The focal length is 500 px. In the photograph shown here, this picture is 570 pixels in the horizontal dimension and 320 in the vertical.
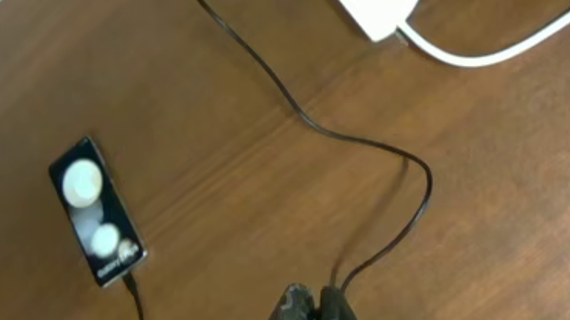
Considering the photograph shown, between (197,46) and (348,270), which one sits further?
(197,46)

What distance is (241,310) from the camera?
0.514m

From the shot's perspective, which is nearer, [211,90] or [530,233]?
[530,233]

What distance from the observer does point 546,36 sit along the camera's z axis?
1.419ft

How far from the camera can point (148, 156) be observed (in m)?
0.577

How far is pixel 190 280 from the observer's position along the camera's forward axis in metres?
0.539

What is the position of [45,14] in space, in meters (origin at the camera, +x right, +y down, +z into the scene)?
(-0.314, -0.192, 0.665)

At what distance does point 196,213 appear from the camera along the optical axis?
54.5 cm

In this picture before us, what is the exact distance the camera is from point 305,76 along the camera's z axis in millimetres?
517

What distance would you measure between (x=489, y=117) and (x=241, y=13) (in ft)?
0.948

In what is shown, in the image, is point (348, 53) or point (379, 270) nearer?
point (379, 270)

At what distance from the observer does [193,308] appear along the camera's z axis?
534mm

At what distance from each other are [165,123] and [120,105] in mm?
69

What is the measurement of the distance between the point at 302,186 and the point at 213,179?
0.101 m

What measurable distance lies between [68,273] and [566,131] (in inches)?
21.48

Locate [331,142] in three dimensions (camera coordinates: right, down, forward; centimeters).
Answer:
(4.8, -1.8, 49.9)

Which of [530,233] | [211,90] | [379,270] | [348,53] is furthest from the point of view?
[211,90]

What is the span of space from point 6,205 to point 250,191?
0.332 metres

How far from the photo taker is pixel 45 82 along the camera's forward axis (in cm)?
64.9

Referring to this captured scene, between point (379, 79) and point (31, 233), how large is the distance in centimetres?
45.2

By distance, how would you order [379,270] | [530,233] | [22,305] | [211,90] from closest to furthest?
[530,233] < [379,270] < [211,90] < [22,305]

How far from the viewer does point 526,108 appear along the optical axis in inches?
17.16

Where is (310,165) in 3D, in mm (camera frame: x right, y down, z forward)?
(26, 5, 505)
